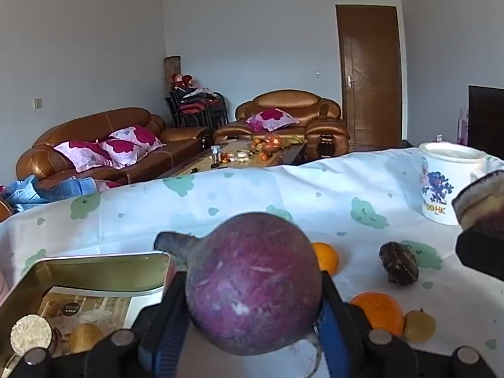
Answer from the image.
**Question:** Gust hitting the dark wrinkled fruit at (398, 262) on its outward-facing side: would it move right or left in the photo?
**Answer:** left

**Question:** Tapping the open gold-lined pink tin box at (100, 262) on its right edge sends it which way, toward the centre or away from the centre of the image?
**Answer:** away from the centre

**Question:** If two balls were rolled at equal speed straight from the camera, one to the beet-like fruit at (253, 282) and one to the dark wrinkled fruit at (398, 262), which object would be hit later, the dark wrinkled fruit at (398, 262) or the beet-like fruit at (253, 282)?
**Answer:** the dark wrinkled fruit

**Question:** If the camera fired its flash, would the beet-like fruit at (253, 282) catch more of that light than the dark wrinkled fruit at (398, 262)?
**Answer:** yes

**Question:** If a robot that mixes up left and right were told to grab the one on the left in this view, which of the dark wrinkled fruit at (398, 262) or the beet-like fruit at (253, 282) would it grab?
**Answer:** the dark wrinkled fruit

